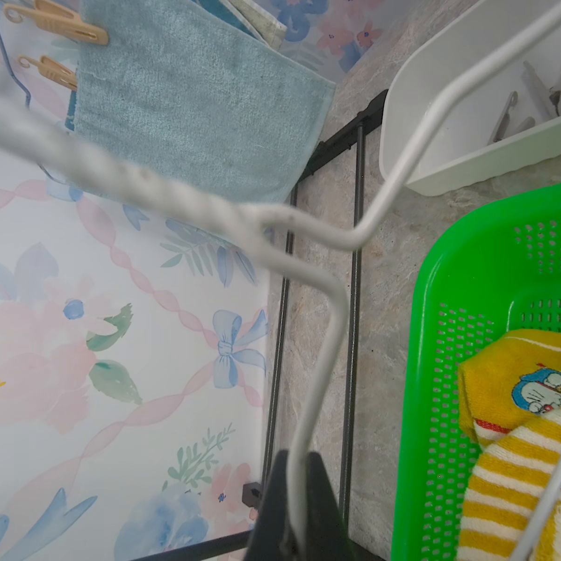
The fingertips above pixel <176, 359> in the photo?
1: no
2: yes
1

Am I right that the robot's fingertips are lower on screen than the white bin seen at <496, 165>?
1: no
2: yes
2

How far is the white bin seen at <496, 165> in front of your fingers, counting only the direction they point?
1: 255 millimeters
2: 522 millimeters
1

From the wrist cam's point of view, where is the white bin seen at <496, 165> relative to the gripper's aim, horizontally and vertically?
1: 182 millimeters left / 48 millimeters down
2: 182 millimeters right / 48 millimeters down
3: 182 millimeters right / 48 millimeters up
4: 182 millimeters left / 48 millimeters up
3

